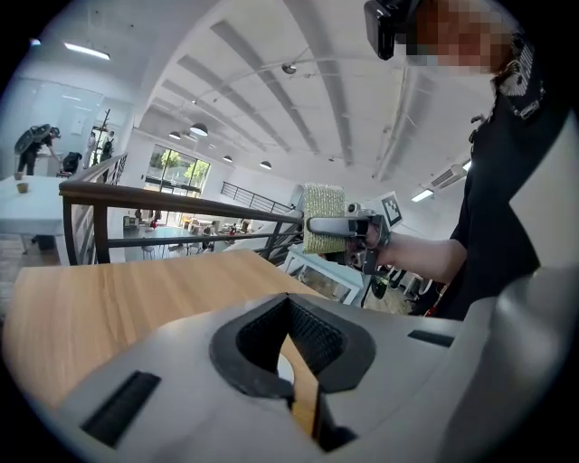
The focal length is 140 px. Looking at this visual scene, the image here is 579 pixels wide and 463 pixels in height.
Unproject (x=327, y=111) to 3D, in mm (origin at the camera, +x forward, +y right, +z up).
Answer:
(2897, 1065, 3127)

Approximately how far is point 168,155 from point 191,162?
1151mm

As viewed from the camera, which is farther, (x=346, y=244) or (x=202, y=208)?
(x=202, y=208)

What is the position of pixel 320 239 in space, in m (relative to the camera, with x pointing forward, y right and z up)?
(0.226, 0.055, -0.018)

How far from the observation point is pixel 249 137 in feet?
18.405

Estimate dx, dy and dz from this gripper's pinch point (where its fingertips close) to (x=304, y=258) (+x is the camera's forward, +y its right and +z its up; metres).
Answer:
(1.287, 0.163, -0.255)

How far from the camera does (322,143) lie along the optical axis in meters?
4.502

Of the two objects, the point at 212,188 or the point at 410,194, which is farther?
the point at 212,188

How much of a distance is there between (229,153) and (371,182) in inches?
271.78

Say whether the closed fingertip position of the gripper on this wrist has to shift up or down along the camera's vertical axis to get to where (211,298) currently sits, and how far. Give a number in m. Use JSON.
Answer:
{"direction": "down", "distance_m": 0.218}

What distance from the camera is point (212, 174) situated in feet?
19.687

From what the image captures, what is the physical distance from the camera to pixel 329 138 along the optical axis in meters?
4.019

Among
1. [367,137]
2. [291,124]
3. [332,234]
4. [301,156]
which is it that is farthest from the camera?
[301,156]

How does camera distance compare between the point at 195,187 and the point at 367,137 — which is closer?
the point at 367,137

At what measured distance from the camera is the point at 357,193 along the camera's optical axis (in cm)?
482.1

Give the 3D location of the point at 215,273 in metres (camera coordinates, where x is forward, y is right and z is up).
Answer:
(0.599, -0.350, -0.218)

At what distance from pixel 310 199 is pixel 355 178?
5.636m

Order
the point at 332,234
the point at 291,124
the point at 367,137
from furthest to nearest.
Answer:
the point at 291,124 → the point at 367,137 → the point at 332,234

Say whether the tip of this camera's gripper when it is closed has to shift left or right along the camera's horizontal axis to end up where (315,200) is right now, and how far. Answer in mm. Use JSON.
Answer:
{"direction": "right", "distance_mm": 40}

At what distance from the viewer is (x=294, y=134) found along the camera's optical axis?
454.0cm

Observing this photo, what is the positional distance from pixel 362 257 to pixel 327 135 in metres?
4.982

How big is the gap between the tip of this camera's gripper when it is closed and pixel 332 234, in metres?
0.128

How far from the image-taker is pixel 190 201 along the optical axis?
631 mm

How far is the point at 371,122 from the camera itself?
2.528m

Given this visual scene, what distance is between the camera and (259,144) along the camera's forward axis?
6.037 metres

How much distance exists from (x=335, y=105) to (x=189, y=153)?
653.0 cm

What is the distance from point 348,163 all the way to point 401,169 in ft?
6.627
